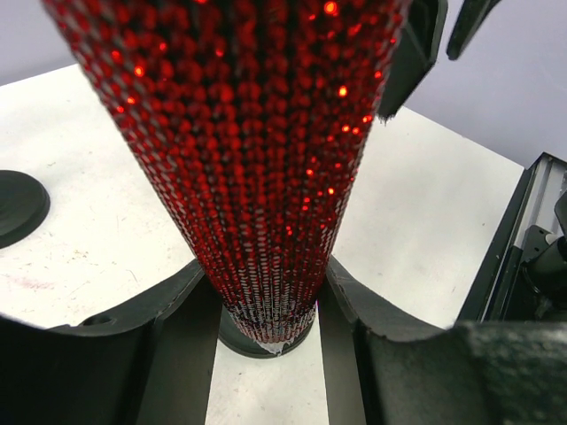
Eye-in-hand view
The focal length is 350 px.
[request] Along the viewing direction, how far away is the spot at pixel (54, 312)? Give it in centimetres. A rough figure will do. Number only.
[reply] 32
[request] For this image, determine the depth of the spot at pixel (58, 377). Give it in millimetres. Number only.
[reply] 45
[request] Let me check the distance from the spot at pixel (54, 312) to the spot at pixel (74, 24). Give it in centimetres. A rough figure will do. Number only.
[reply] 35
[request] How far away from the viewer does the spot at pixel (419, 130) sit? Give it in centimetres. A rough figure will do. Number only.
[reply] 61
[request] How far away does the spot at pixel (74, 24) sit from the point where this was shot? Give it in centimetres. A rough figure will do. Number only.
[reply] 4
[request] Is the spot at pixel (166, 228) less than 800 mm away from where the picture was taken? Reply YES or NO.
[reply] YES
